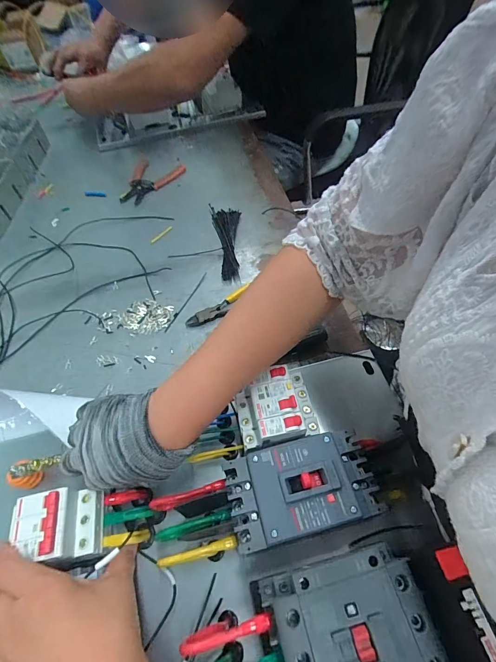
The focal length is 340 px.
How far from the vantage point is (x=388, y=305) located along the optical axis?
302mm

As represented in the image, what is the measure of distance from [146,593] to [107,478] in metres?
0.11

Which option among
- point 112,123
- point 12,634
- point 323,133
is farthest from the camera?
point 323,133

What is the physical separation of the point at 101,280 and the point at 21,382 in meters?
0.20

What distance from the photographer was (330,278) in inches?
12.41

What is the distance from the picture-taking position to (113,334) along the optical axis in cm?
50.4

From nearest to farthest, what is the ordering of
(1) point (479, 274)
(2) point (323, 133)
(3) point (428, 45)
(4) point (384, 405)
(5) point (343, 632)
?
(1) point (479, 274) < (5) point (343, 632) < (4) point (384, 405) < (2) point (323, 133) < (3) point (428, 45)

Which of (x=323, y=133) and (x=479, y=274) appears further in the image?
(x=323, y=133)

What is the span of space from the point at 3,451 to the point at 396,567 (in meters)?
0.43

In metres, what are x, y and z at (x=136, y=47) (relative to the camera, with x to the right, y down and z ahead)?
(-0.445, -1.133, 1.372)

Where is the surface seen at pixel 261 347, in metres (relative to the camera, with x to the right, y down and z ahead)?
(0.012, 0.016, 0.324)

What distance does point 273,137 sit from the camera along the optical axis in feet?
3.37

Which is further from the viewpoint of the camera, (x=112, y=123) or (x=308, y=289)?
(x=112, y=123)

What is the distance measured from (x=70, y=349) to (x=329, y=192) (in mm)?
404

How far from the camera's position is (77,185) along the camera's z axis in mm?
766

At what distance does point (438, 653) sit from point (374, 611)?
3.8 centimetres

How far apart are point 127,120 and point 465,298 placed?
0.90 meters

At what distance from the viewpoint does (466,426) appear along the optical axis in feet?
0.59

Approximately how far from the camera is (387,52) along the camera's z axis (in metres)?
1.21

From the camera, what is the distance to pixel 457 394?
0.18m

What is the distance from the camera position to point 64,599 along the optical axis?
24.4cm

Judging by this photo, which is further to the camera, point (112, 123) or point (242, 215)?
point (112, 123)

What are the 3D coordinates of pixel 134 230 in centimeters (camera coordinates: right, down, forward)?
(-21.2, -18.7, 64.2)
